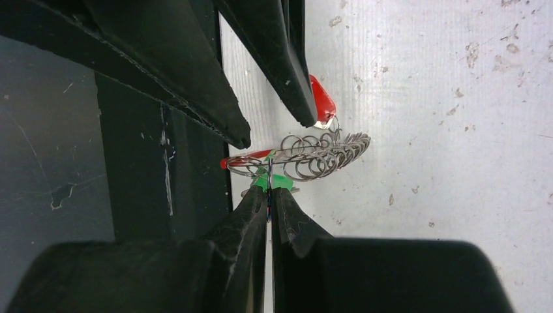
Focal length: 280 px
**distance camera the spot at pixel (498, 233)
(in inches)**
10.3 inches

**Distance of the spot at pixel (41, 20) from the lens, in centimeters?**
7.1 centimeters

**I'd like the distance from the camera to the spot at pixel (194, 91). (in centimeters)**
9.6 centimeters

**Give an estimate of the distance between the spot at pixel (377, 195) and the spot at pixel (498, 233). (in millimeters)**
116 millimeters

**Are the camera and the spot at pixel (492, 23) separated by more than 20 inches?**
No

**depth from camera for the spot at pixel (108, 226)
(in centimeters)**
31.2 centimeters

